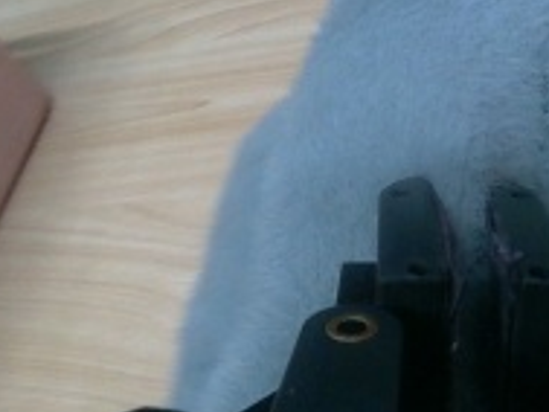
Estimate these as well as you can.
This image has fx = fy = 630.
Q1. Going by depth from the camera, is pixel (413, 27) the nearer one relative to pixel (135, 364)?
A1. Yep.

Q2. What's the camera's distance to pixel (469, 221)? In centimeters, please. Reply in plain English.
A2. Around 9.4cm.

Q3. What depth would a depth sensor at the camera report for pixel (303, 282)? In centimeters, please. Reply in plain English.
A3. It's roughly 12.1cm from the lens.

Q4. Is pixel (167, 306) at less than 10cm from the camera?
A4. Nope.

